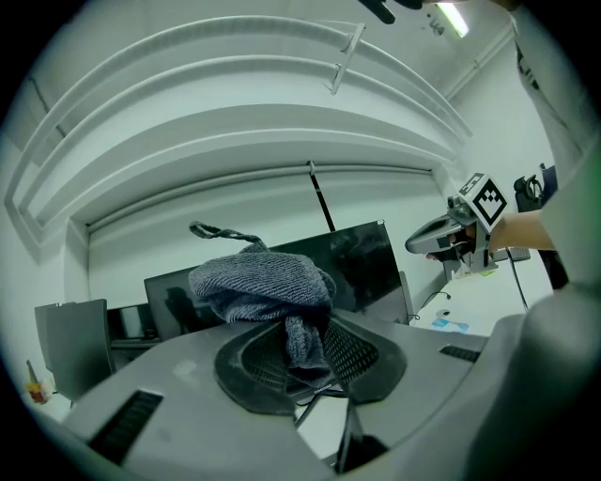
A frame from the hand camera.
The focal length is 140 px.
the surface at [242, 151] depth from viewpoint = 63 cm
the surface at [204, 137] or the surface at [320, 304] nearer camera = the surface at [320, 304]
depth of the surface at [225, 124] = 60 cm
the surface at [305, 211] distance from viewpoint = 81 cm
the surface at [180, 183] depth from viewpoint = 64 cm
